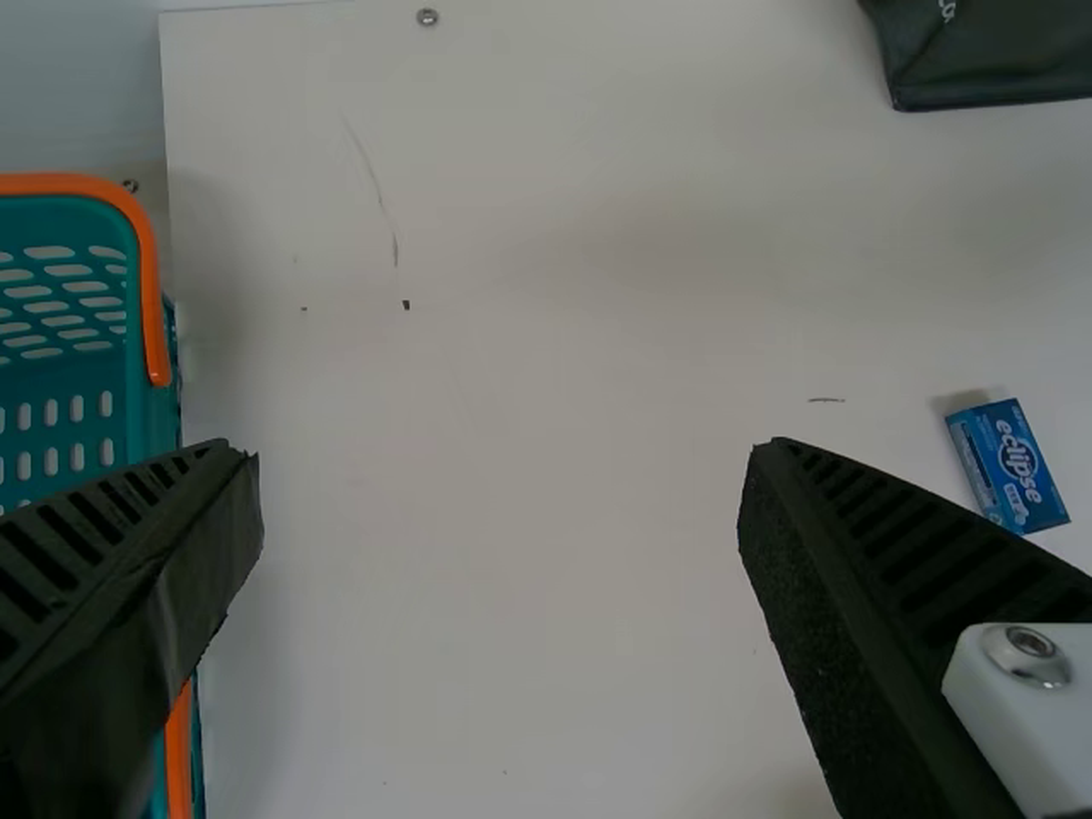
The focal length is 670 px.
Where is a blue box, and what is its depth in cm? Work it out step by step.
Position in the image: (1014, 487)
Edges: (981, 406), (1032, 530)
Apparent span = √((1032 - 981)² + (530 - 406)²) = 134 px
Physical span ≈ 7.4 cm
Distance from the camera = focal length × physical span / apparent span = 670 × 7.4 / 134 = 37.0 cm
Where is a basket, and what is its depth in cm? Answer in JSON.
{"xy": [89, 379], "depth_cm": 50.1}
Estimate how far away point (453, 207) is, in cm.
41.2
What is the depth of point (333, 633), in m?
0.34
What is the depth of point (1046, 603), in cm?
7.3
